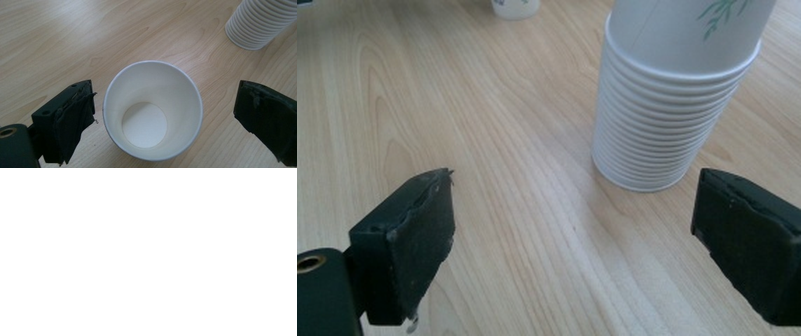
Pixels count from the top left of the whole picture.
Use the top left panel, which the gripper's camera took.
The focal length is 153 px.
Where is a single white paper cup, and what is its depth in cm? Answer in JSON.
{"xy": [152, 108], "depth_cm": 18.7}
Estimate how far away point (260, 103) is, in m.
0.072
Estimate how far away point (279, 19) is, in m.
0.193
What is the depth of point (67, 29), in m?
0.228
